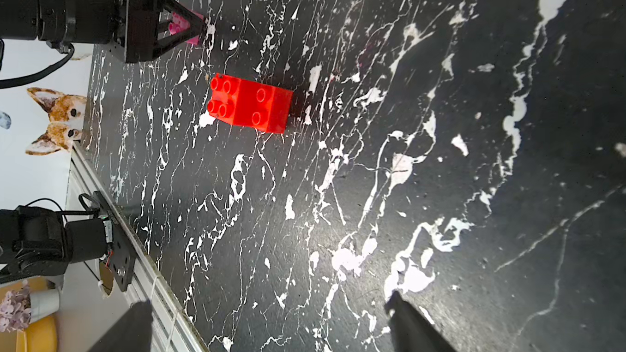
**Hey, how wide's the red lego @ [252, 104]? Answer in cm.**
3.1cm

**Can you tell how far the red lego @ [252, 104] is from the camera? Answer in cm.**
22.9cm

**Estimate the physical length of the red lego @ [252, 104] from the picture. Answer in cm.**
6.0cm

